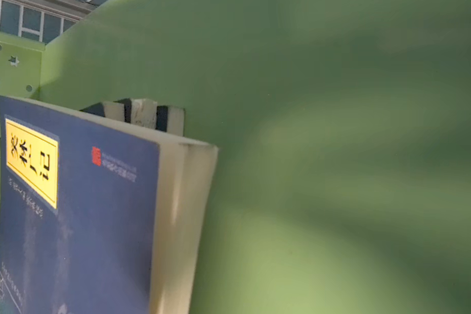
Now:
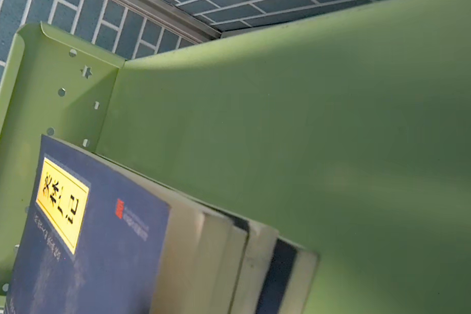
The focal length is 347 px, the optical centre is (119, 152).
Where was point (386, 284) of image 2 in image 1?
[214, 106]
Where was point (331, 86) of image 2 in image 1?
[171, 4]
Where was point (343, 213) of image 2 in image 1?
[189, 78]
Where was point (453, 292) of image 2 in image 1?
[240, 91]
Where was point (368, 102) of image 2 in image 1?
[190, 5]
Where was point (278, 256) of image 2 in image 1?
[157, 116]
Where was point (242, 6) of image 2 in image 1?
out of view
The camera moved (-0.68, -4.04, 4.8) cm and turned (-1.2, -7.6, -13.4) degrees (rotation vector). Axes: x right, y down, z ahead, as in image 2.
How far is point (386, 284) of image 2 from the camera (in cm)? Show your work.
Same point in image 1: (214, 106)
Lens distortion: small, but non-square pixels can throw off triangulation
Depth by eye ≈ 8.9 cm
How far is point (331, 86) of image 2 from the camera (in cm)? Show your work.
Same point in image 1: (171, 4)
Lens distortion: small, but non-square pixels can throw off triangulation
Depth by eye ≈ 11.5 cm
